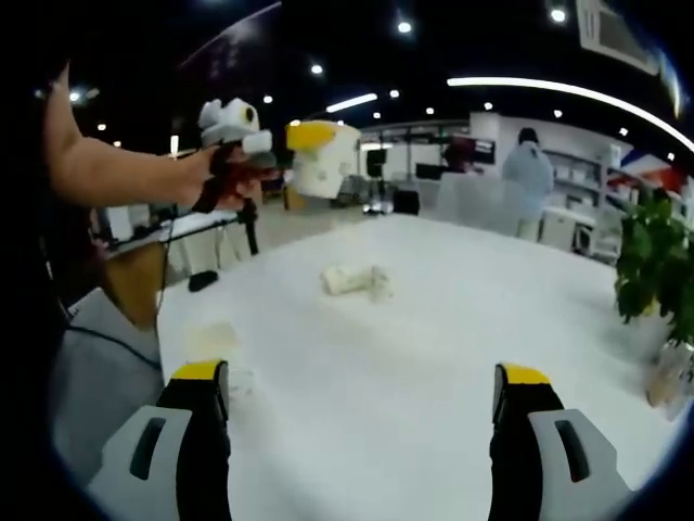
From the spot at x=244, y=384, how far is the worktop at x=434, y=347? (Unit: mm)

Around 283mm, point to point.

From the spot at x=361, y=325, how far is the spot at x=433, y=369? (Unit: mm)

Around 148mm, point to point.

From the spot at x=236, y=191, how far is the spot at x=514, y=239? (Unit: mm)

Around 1032mm, point to point.

From the spot at x=410, y=381, how far is the spot at x=426, y=124? (Unit: mm)

Around 5865mm, point to point.

Between the spot at x=236, y=191 and the worktop at x=434, y=347, how much farther out is the latter? (Unit: mm)

54mm, approximately.

whether the spot at x=361, y=325 is farther from the viewer than the spot at x=244, y=384
Reply YES or NO.

YES

Work out whether the spot at x=426, y=124 or the spot at x=433, y=369 is the more distant one.

Looks like the spot at x=426, y=124.

